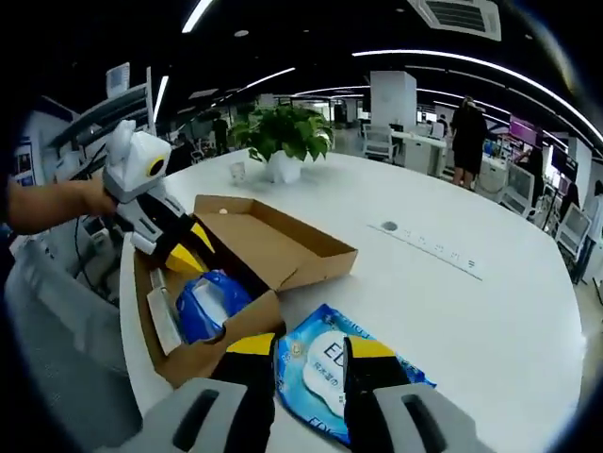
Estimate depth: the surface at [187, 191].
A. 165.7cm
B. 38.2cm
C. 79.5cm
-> C
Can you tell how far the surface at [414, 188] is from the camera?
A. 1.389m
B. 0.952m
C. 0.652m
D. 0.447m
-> C
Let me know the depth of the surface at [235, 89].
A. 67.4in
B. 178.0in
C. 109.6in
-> B
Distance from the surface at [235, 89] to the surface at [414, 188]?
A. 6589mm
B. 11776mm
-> A
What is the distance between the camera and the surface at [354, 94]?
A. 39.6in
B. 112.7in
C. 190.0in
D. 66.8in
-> C
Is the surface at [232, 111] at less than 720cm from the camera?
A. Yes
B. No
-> A
